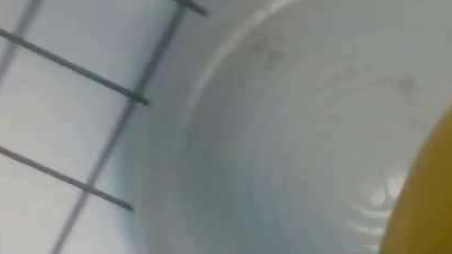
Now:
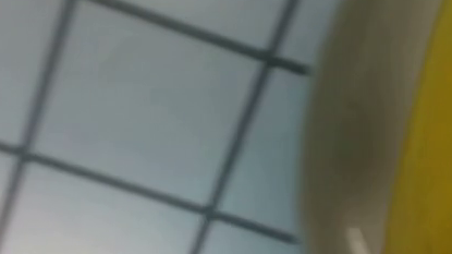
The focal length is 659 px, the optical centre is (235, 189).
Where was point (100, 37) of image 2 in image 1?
[39, 79]
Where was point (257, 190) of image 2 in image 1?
[130, 189]
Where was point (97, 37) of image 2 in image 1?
[37, 78]
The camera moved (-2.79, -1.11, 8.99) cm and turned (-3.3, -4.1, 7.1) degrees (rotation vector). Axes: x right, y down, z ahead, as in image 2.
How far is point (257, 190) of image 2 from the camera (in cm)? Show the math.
In image 1: (130, 189)
Lens distortion: small
Corrected for the turn = (130, 189) rotated by (3.3, 4.1, -7.1) degrees = (176, 161)
Disparity in x = 176 - 257 = -81 px
Pixels from centre = 176 - 235 = -59 px
Depth = (focal length · move right - pixels from centre · move ahead) / disparity = (659 · (-2.79) - (-59) · 8.99) / (-81) = (-1838.61 - (-530.41)) / (-81) = -1308.2 / (-81) = 16.2 cm
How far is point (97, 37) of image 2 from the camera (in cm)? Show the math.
In image 1: (37, 78)
Lens distortion: small
Corrected for the turn = (37, 78) rotated by (3.3, 4.1, -7.1) degrees = (71, 64)
Disparity in y = 64 - 37 = 27 px
Pixels from centre = 64 - 189 = -125 px
Depth = (focal length · move down - pixels from centre · move ahead) / disparity = (659 · (-1.11) - (-125) · 8.99) / 27 = (-731.49 - (-1123.75)) / 27 = 392.26 / 27 = 14.5 cm
